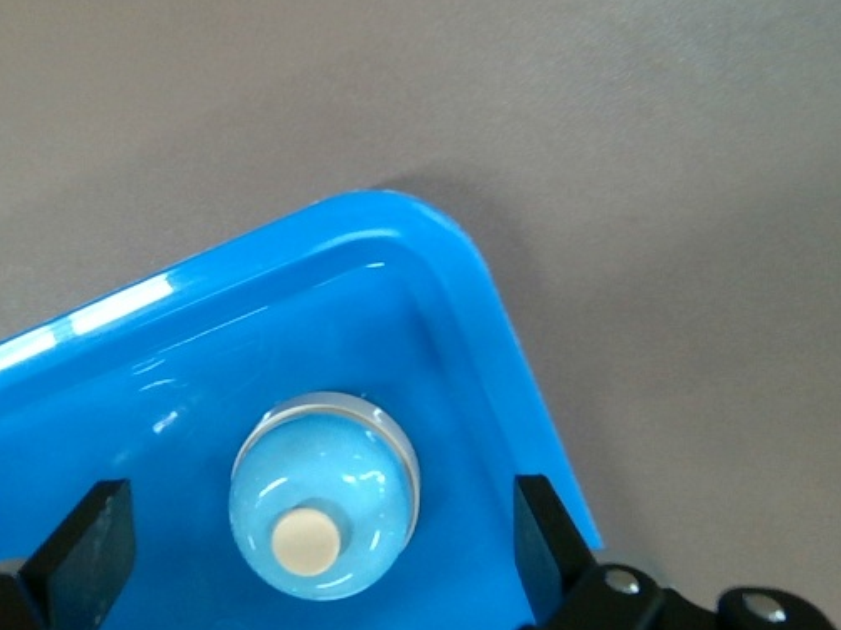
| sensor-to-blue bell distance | 19.1 cm |
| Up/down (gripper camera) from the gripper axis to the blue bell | Down |
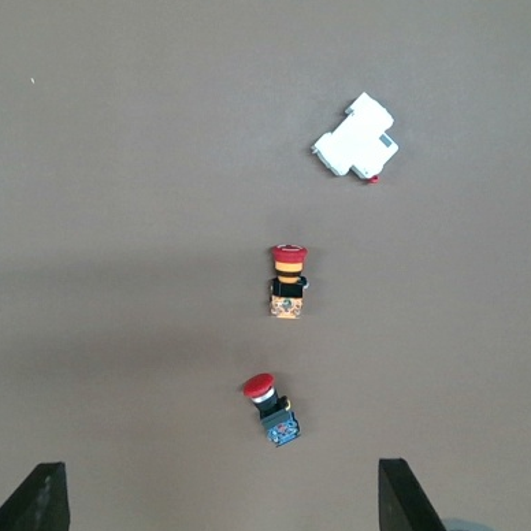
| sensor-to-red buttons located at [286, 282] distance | 57.2 cm |
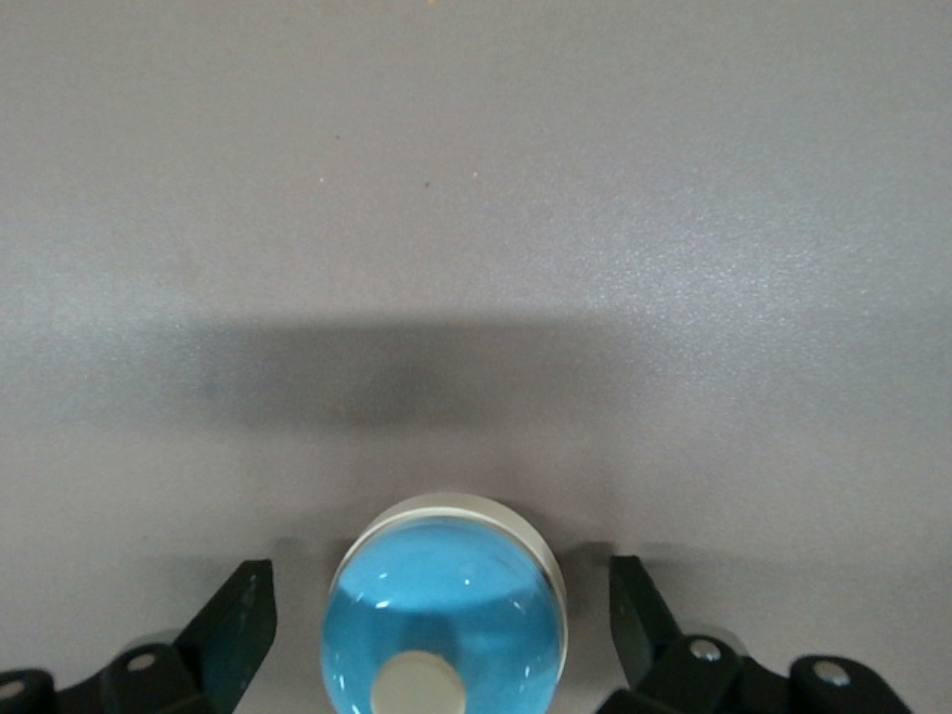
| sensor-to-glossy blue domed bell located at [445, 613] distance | 12.2 cm |
